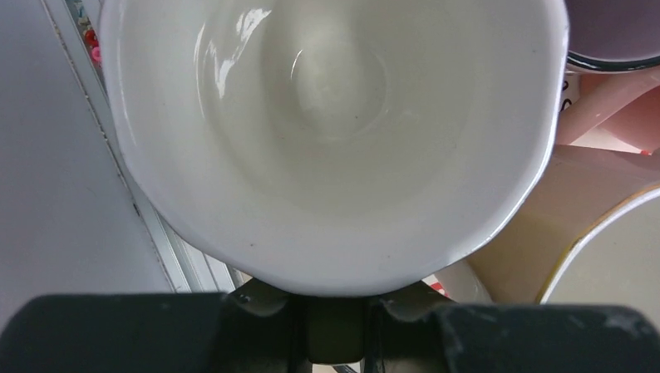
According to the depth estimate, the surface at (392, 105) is 10 cm from the camera.
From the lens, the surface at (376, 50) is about 10 cm away.
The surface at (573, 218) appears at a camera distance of 8 cm.
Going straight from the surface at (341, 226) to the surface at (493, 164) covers 4 cm.
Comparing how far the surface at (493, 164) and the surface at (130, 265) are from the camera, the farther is the surface at (130, 265).
